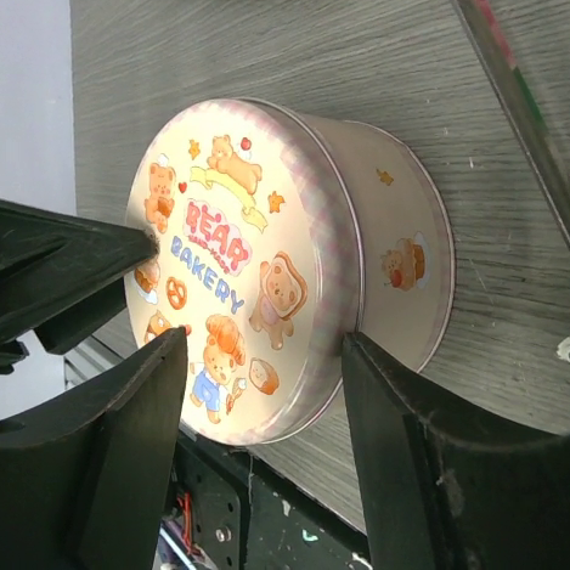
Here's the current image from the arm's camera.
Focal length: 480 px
In the left-right direction, the round tin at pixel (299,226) is displaced from the claw by 1.1 cm to the right.
